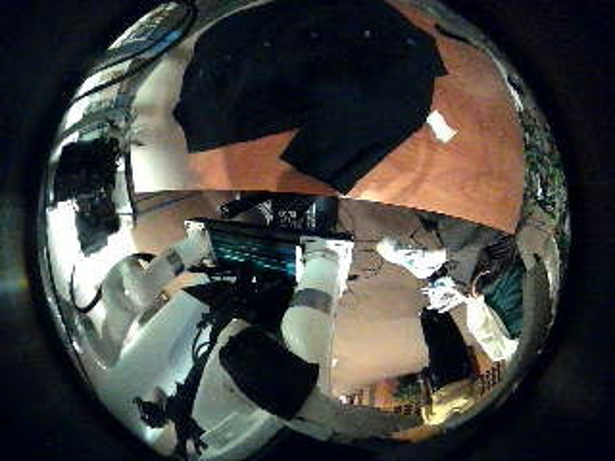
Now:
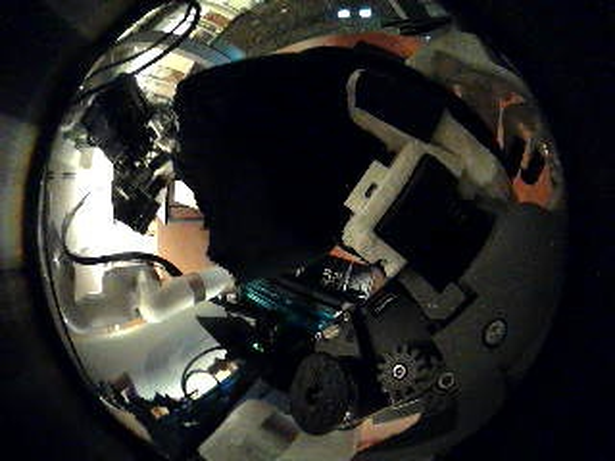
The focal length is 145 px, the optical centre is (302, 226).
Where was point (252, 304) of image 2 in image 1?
[227, 262]
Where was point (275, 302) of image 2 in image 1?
[245, 253]
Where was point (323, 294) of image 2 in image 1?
[281, 233]
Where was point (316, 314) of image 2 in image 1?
[280, 253]
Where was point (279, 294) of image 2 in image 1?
[246, 244]
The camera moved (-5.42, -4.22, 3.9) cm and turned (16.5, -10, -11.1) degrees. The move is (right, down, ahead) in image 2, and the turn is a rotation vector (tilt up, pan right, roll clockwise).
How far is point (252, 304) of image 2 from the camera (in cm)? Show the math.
Match in image 1: (227, 262)
Lens distortion: too large to triangulate
Depth by eye: about 44.2 cm
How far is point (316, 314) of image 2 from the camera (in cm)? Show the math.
Match in image 1: (280, 253)
Lens distortion: too large to triangulate
Depth by eye: about 33.6 cm
